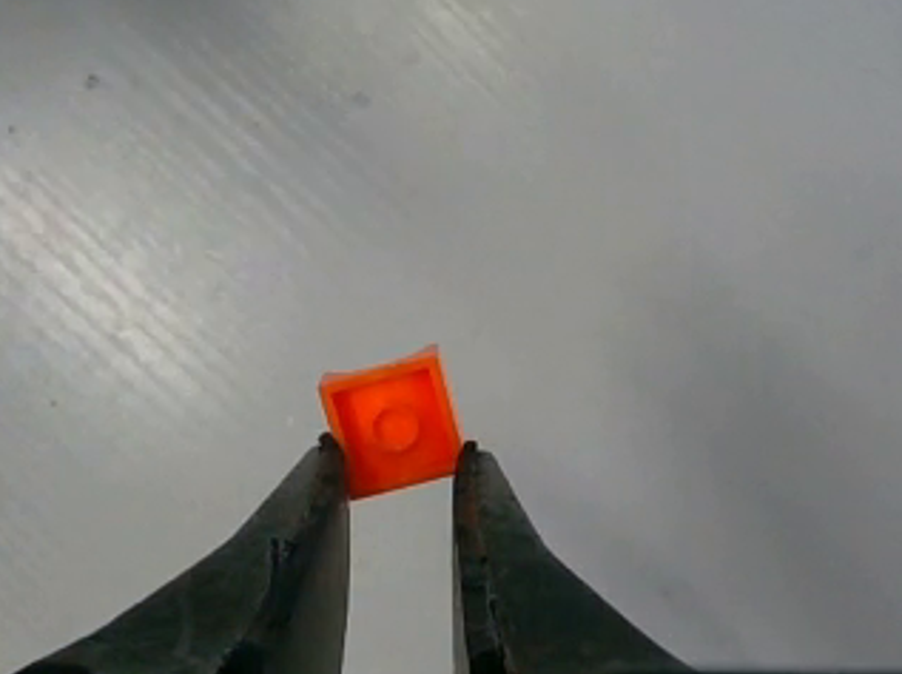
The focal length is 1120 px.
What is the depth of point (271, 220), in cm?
26.1
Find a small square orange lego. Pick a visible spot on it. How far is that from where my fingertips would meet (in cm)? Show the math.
Where the fingertips would meet: at (400, 475), depth ≈ 14.9 cm
Small square orange lego: at (391, 419), depth ≈ 14.8 cm
Forward = object depth - fingertip depth = 14.8 - 14.9 = -0.1 cm
Right of the fingertips ≈ -0.1 cm
Down from the fingertips ≈ -0.7 cm
Distance = √(forward² + right² + down²) = √((-0.1)² + (-0.1)² + (-0.7)²) = 0.7 cm
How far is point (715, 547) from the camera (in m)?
0.259
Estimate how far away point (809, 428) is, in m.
0.255
